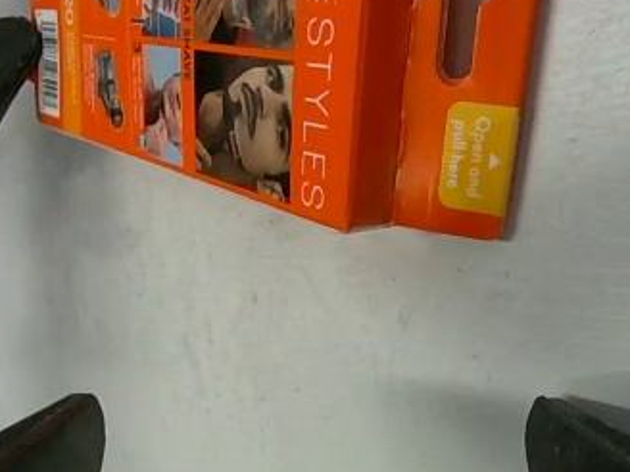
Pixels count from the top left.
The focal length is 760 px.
How far in front of the tool tip does the orange box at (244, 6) sit along the approach axis, ignoring sideways offset in centimetres?
7.4cm

So if I just push forward from here, do I pass within 2cm of the orange box?
no

